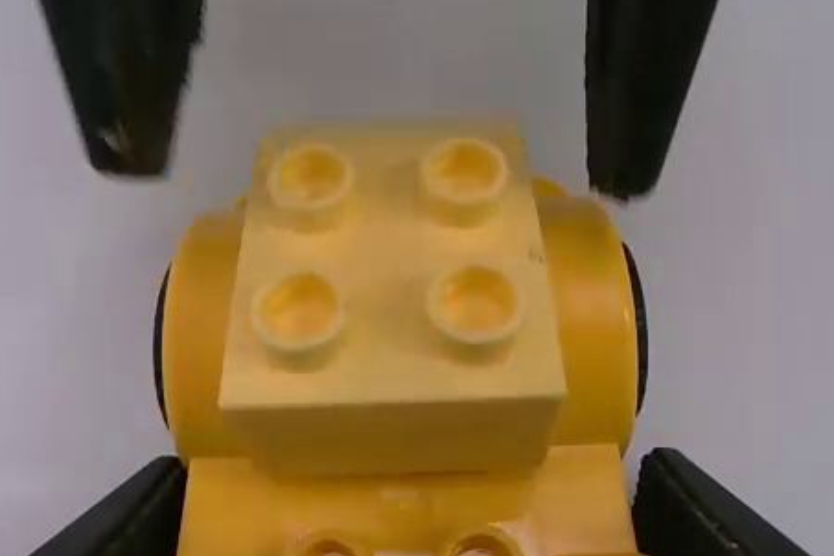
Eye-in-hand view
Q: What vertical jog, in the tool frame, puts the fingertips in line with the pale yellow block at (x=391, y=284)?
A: 3.5 cm up
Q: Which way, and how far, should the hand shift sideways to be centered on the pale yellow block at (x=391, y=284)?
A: 0.3 cm left
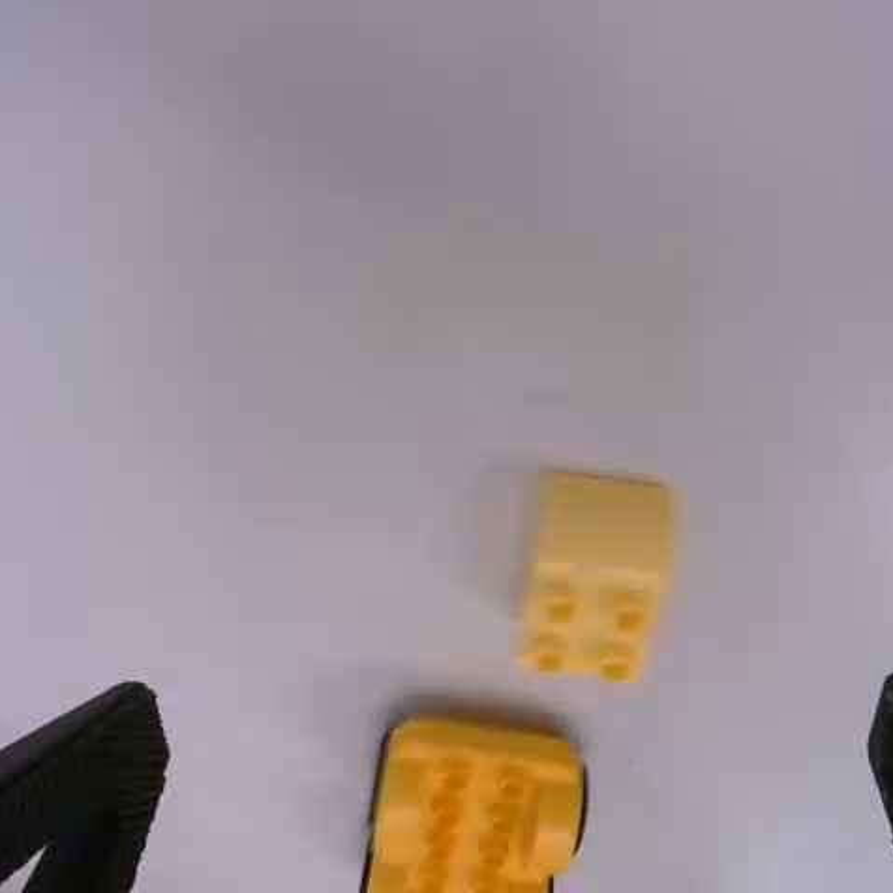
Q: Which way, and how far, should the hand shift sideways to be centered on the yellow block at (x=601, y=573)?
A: 2.0 cm right
